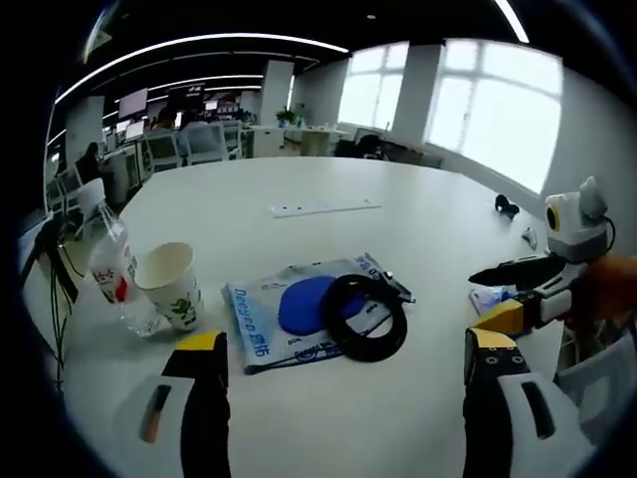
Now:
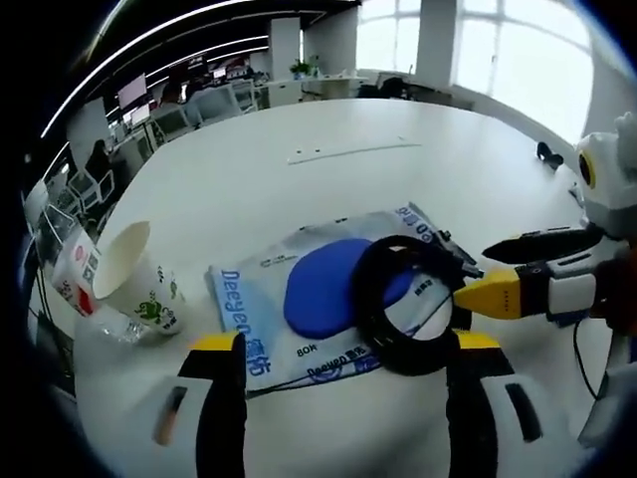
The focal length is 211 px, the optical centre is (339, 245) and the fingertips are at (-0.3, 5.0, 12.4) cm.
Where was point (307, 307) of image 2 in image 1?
[293, 316]
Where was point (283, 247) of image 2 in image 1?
[276, 278]
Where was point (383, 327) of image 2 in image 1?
[345, 330]
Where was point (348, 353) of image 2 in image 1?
[321, 344]
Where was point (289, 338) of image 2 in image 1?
[282, 334]
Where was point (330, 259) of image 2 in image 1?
[309, 288]
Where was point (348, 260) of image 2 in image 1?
[321, 289]
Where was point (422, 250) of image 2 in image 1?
[371, 285]
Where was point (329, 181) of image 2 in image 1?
[308, 234]
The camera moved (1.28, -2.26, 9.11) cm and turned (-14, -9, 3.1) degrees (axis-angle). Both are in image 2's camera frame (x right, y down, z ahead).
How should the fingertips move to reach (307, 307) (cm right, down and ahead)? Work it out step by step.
Same point in image 1: (293, 316)
Lens distortion: too large to triangulate
Depth ≈ 15.0 cm
Right of the camera ≈ -2.4 cm
Down from the camera ≈ 4.5 cm
From the fingertips = (right, down, depth) - fingertips = (-2.4, 4.5, 15.0) - (-0.3, 5.0, 12.4) = (-2.1, -0.5, 2.6) cm
Would closing now pinch that exact spot? no
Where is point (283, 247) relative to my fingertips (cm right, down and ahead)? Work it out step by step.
Same point in image 1: (276, 278)
Lens distortion: small
Corrected for the turn = (276, 278) rotated by (14, 9, -3.1) degrees = (312, 228)
Disparity in x = 312 - 283 = 29 px
Pixels from centre = 312 - 339 = -27 px
Depth = (focal length * move right - pixels from centre * move ahead) / disparity = (211 * 1.28 - (-27) * 9.11) / 29 = (270.08 - (-245.97)) / 29 = 516.05 / 29 = 17.8 cm
Right of the camera ≈ -4.9 cm
Down from the camera ≈ 0.2 cm
From the fingertips = (right, down, depth) - fingertips = (-4.9, 0.2, 17.8) - (-0.3, 5.0, 12.4) = (-4.6, -4.8, 5.4) cm
Would closing now pinch that exact spot? no
